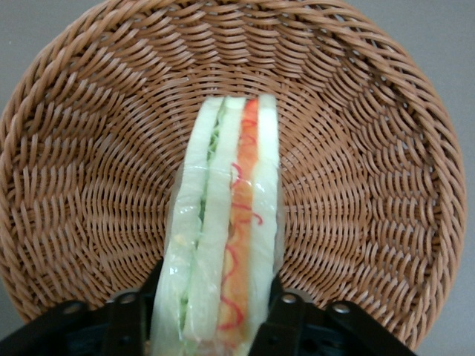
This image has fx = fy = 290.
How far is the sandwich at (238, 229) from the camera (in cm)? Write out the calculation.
Real size ≈ 5.8 cm
Opposite edges: (168, 218), (283, 237)
Apparent size = √((283 - 168)² + (237 - 218)²) = 117 px
Depth = focal length · real size / apparent size = 290 · 5.8 / 117 = 14.4 cm
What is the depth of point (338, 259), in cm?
22.0
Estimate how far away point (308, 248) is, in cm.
22.0
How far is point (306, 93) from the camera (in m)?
0.201
